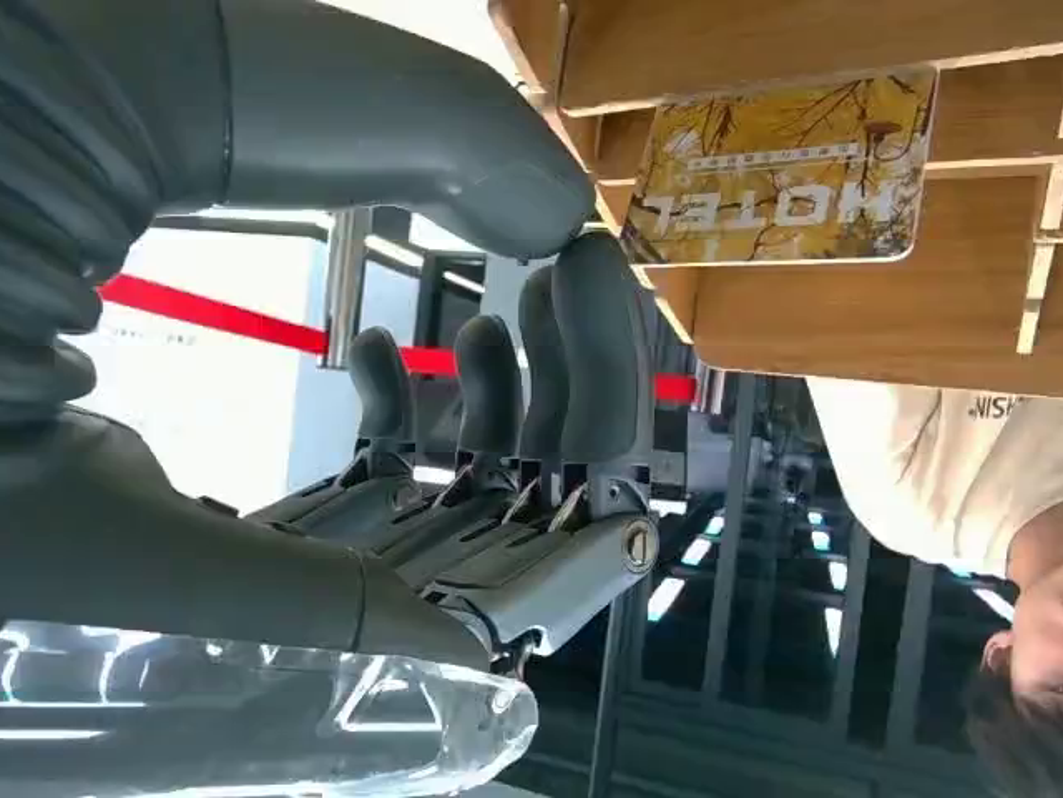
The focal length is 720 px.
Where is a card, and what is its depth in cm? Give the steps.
Position in the image: (783, 167)
Edges: (638, 172), (922, 164)
Span in pixels = sqrt((922 - 638)^2 + (172 - 164)^2) = 284 px
Real span: about 5.3 cm
Distance from the camera = focal length * real span / span in pixels = 720 * 5.3 / 284 = 13.4 cm
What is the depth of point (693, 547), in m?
3.599
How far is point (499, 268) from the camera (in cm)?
114.9
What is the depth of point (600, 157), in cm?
17.9
